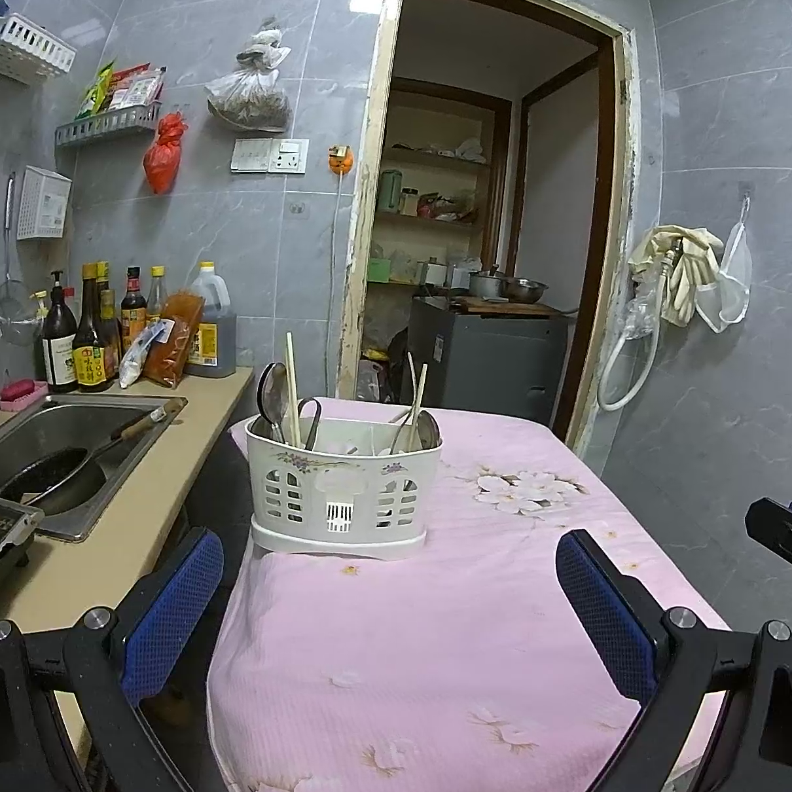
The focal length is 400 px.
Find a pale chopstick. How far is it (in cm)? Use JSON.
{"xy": [292, 383], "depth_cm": 37.7}
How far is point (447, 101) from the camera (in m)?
1.708
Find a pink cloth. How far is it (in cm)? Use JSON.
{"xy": [437, 681], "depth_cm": 25.6}
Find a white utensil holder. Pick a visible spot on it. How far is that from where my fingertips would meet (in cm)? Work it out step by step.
Where the fingertips would meet: at (389, 523), depth ≈ 13.1 cm
White utensil holder: at (328, 498), depth ≈ 36.1 cm
Ahead = object depth - fingertip depth = 36.1 - 13.1 = 23.0 cm
Right of the fingertips ≈ -5.5 cm
Down from the fingertips ≈ 3.8 cm
Total distance = √(ahead² + right² + down²) = √(23.0² + (-5.5)² + 3.8²) = 24.0 cm
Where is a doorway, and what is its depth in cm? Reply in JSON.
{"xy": [499, 244], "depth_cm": 200.1}
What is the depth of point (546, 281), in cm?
160.6
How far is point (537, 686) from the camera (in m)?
0.247
